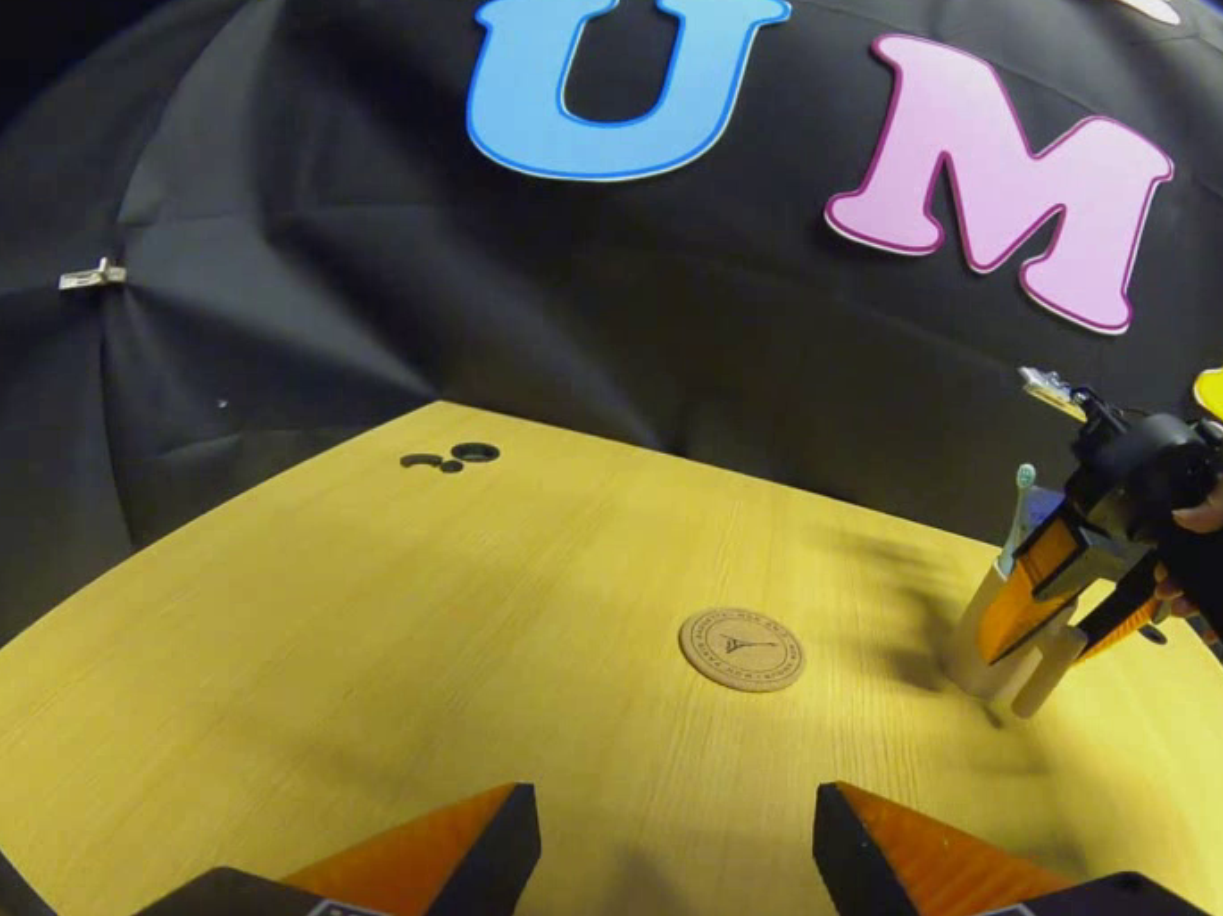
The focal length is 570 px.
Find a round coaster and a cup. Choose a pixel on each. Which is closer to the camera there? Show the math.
Round coaster: at (741, 650), depth ≈ 37.8 cm
Cup: at (995, 659), depth ≈ 33.4 cm
Depths: 33.4 < 37.8
Closer: cup
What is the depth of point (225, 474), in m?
0.550
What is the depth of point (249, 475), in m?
0.572
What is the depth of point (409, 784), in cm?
22.5
